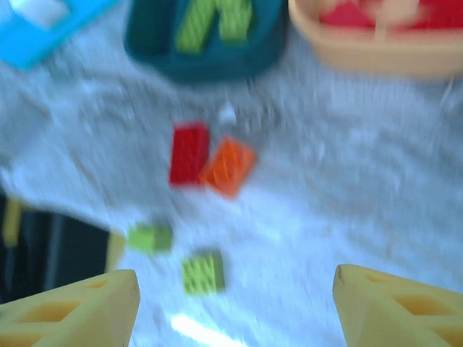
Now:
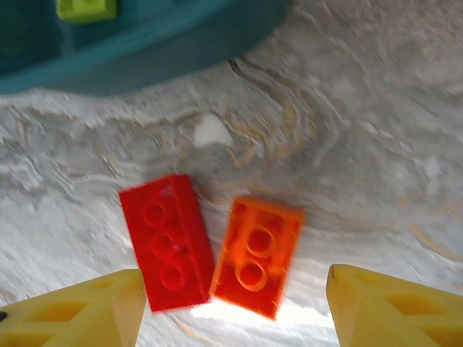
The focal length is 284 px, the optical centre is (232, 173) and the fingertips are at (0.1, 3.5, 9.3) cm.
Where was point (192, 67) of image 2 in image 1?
[229, 78]
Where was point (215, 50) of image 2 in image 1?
[242, 71]
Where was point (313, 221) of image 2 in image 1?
[260, 163]
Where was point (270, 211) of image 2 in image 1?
[239, 145]
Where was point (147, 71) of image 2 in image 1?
[208, 75]
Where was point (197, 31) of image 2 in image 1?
[237, 62]
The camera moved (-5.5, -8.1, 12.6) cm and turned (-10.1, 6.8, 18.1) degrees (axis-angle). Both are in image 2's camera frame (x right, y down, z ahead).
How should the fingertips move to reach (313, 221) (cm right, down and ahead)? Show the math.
Match in image 1: (260, 163)
Lens distortion: small
With the camera's turn undone = (260, 163) rotated by (10.1, -6.8, -18.1) degrees = (214, 110)
Parallax in y = 110 - 221 = -111 px
Pixels from centre = 110 - 173 = -63 px
Depth = (focal length * move down - pixels from centre * move ahead) / parallax = (284 * (-8.1) - (-63) * 12.6) / (-111) = (-2300.4 - (-793.8)) / (-111) = -1506.6 / (-111) = 13.6 cm
Right of the camera = (x - centre x) * depth / focal length = (313 - 232) * 13.6 / 284 = 3.9 cm
Down from the camera = (y - centre y) * depth / focal length = (221 - 173) * 13.6 / 284 = 2.3 cm
From the fingertips = (right, down, depth) - fingertips = (3.9, 2.3, 13.6) - (0.1, 3.5, 9.3) = (3.8, -1.2, 4.3) cm
Between the fingers? no
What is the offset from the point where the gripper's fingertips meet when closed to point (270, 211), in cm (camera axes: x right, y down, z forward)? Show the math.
Match in image 1: (239, 145)
Lens distortion: small
With the camera's turn undone = (239, 145) rotated by (10.1, -6.8, -18.1) degrees = (188, 98)
Parallax in y = 98 - 211 = -113 px
Pixels from centre = 98 - 173 = -75 px
Depth = (focal length * move down - pixels from centre * move ahead) / parallax = (284 * (-8.1) - (-75) * 12.6) / (-113) = (-2300.4 - (-945)) / (-113) = -1355.4 / (-113) = 12.0 cm
Right of the camera = (x - centre x) * depth / focal length = (270 - 232) * 12.0 / 284 = 1.6 cm
Down from the camera = (y - centre y) * depth / focal length = (211 - 173) * 12.0 / 284 = 1.6 cm
From the fingertips = (right, down, depth) - fingertips = (1.6, 1.6, 12.0) - (0.1, 3.5, 9.3) = (1.5, -1.9, 2.7) cm
Between the fingers? no
